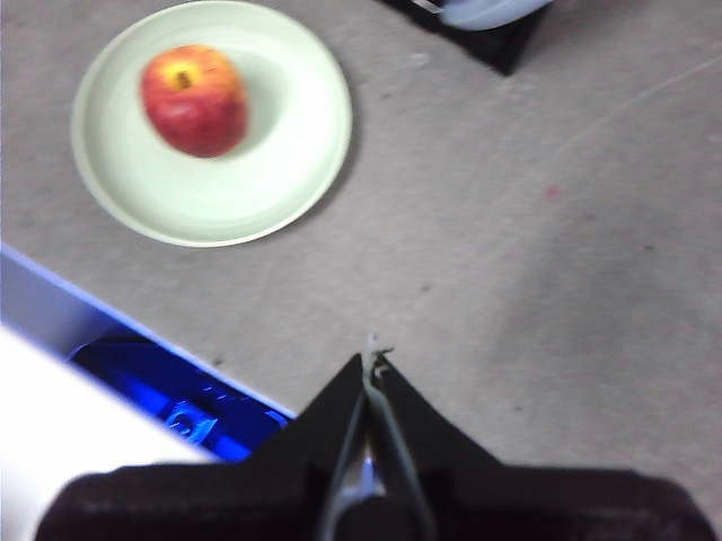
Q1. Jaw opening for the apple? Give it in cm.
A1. roughly 6.6 cm

